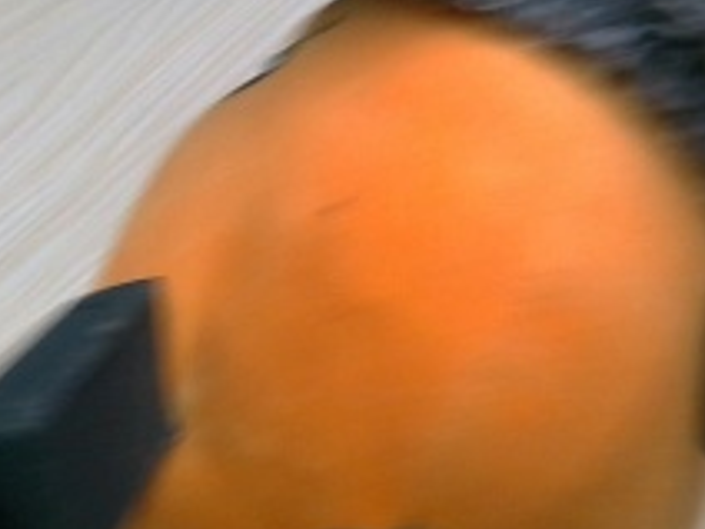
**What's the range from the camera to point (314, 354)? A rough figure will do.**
Roughly 10 centimeters.

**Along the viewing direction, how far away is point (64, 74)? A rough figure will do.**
Roughly 34 centimeters.

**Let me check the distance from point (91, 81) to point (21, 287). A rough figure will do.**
Roughly 13 centimeters.

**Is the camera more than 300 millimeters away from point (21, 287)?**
No.

